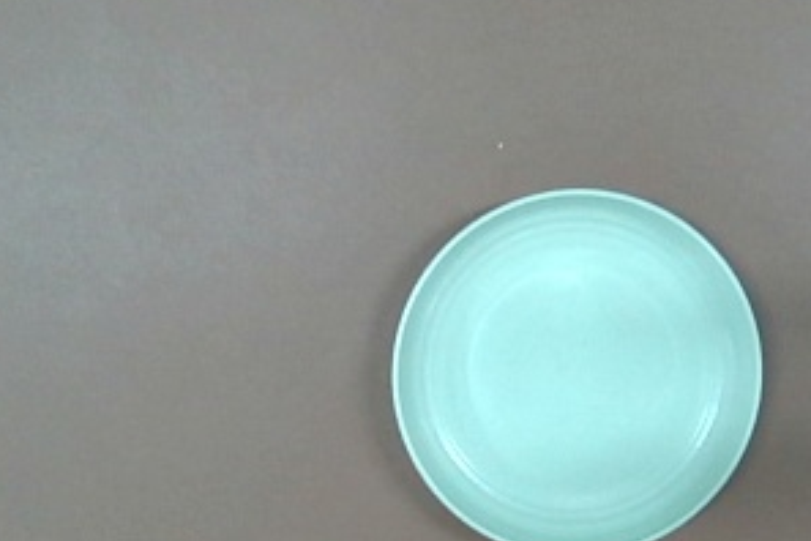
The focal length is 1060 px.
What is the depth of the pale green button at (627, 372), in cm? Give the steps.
Real size: about 17.9 cm
Edges: (394, 372), (760, 372)
Size in the image = 760 - 394 = 366 px
Depth = focal length * real size / size in the image = 1060 * 17.9 / 366 = 51.8 cm
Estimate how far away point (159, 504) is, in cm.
54.2
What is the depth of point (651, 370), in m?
0.53
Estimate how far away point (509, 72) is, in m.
0.51
